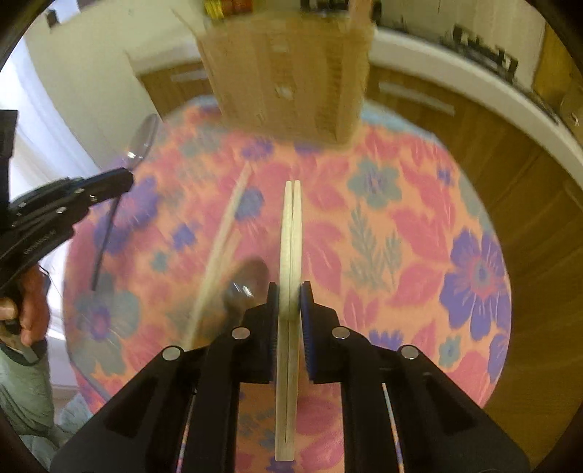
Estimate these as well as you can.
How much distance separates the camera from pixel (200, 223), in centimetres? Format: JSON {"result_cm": 21.3}
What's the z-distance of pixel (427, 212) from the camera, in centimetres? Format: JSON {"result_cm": 20.0}
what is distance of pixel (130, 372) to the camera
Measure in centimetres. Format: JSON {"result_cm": 14.9}
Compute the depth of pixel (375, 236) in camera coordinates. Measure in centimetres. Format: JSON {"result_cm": 19.4}
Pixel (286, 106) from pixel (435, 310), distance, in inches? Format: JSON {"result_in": 9.7}
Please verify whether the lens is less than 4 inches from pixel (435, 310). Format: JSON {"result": false}
